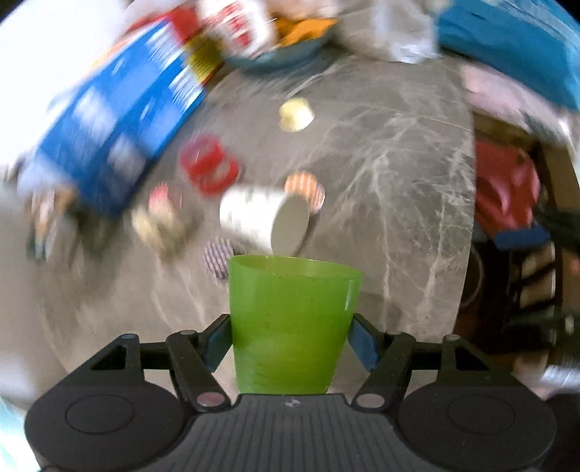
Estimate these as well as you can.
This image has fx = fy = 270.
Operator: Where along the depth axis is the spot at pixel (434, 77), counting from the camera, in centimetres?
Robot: 36.1 cm
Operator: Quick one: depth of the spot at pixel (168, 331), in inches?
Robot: 11.9 in
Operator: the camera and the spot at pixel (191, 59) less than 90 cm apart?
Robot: yes
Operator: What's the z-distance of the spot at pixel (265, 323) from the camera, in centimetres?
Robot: 12.9 cm
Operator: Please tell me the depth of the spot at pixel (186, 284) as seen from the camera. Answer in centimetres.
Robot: 32.0 cm
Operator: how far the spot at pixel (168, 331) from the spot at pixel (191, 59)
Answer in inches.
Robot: 20.5 in
